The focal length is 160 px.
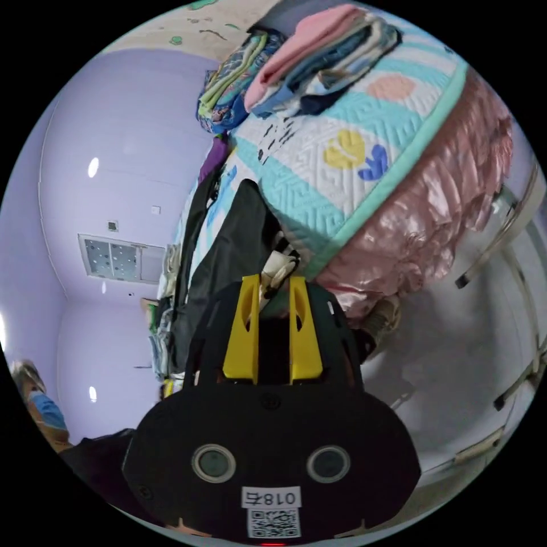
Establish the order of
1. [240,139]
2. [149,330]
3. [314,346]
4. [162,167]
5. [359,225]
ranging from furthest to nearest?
[149,330]
[162,167]
[240,139]
[359,225]
[314,346]

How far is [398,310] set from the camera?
0.479 meters

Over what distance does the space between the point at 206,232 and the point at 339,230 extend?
0.511 m

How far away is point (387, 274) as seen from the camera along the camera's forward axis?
25.8 centimetres

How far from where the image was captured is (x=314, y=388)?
0.159 ft

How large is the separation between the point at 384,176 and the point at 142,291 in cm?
342.6

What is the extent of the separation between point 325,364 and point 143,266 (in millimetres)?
2830

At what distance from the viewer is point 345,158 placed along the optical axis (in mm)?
144

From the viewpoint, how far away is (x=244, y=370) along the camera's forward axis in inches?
2.35

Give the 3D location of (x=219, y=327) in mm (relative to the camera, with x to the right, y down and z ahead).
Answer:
(-29, 25, 77)

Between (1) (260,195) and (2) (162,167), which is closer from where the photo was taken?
(1) (260,195)

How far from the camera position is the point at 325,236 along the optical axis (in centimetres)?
18.4

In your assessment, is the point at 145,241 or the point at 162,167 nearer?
the point at 162,167

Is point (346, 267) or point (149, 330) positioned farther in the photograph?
point (149, 330)

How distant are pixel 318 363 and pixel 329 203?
170mm

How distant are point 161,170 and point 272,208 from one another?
5.810 feet

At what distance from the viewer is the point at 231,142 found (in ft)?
1.847

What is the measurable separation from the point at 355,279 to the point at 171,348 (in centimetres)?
96.1

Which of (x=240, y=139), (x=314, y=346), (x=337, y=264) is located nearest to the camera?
(x=314, y=346)

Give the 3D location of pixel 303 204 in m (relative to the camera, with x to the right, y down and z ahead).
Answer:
(0.036, -0.094, 0.190)

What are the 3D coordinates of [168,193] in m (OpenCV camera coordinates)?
(-1.165, -0.927, 1.381)

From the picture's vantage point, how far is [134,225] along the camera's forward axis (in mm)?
1459

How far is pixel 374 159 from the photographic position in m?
0.125
